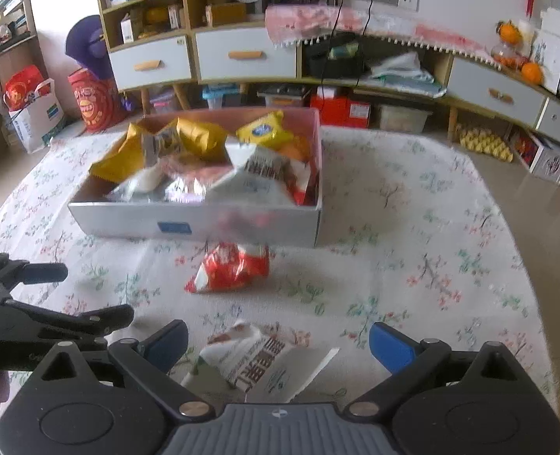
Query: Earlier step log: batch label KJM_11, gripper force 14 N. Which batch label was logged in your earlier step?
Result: The batch label logged was KJM_11.
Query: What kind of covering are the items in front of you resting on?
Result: They are resting on a white covering with a small red and dark floral pattern.
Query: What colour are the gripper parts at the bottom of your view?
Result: The gripper parts are black.
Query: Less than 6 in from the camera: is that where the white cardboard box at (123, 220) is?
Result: no
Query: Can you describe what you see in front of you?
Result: Your black gripper is over a patterned table holding an open box full of packets, with two more packets lying outside it and shelves and drawers in the background.
